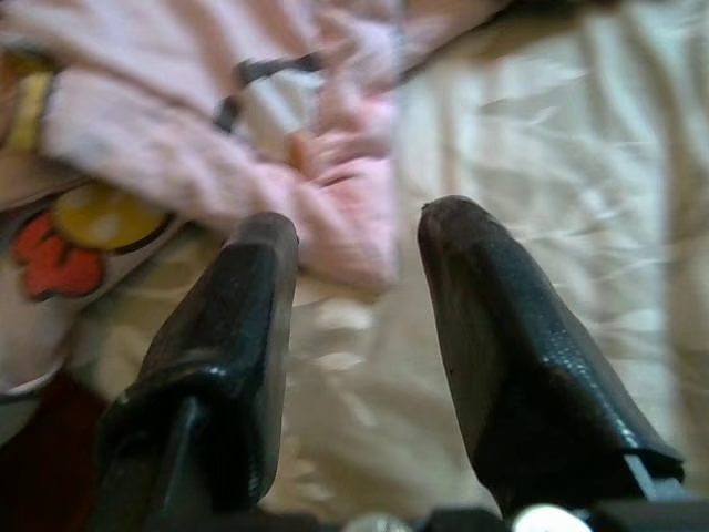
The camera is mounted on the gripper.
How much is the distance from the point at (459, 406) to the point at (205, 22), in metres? 0.221 metres.
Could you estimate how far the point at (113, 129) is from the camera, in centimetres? 19.2 centimetres.
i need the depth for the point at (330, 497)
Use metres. 0.207 metres.
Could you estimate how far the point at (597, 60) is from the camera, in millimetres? 268 millimetres.
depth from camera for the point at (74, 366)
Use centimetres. 24.3 centimetres.
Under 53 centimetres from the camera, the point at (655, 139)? Yes.
